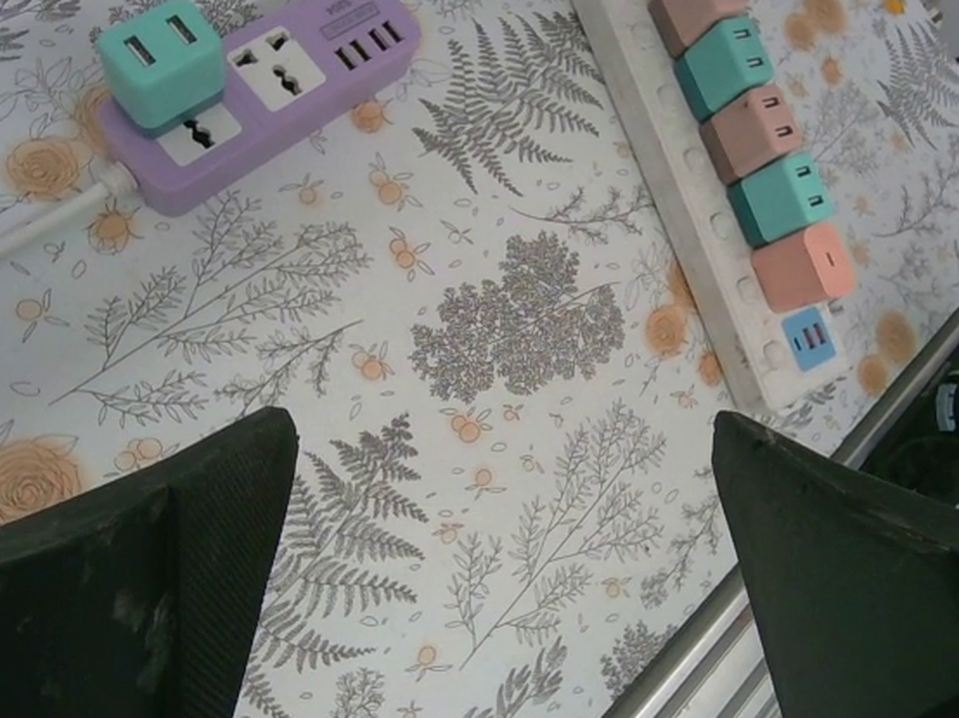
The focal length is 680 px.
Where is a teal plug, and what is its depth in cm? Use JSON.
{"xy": [161, 57], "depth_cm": 25.4}
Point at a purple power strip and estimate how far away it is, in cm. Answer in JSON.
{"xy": [350, 25], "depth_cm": 33.7}
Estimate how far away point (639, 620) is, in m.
0.371
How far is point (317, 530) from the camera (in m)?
0.316
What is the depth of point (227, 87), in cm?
30.8
